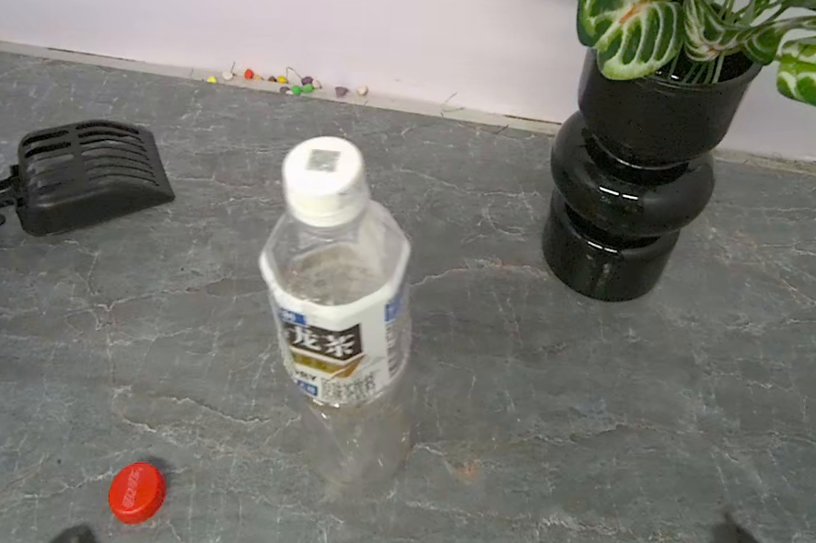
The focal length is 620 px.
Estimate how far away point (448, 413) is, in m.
0.39
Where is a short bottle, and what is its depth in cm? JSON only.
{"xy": [338, 310], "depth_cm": 24.0}
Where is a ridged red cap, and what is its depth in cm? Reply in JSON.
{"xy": [139, 492], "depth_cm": 35.2}
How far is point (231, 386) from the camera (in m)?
0.41
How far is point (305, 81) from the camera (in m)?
0.64
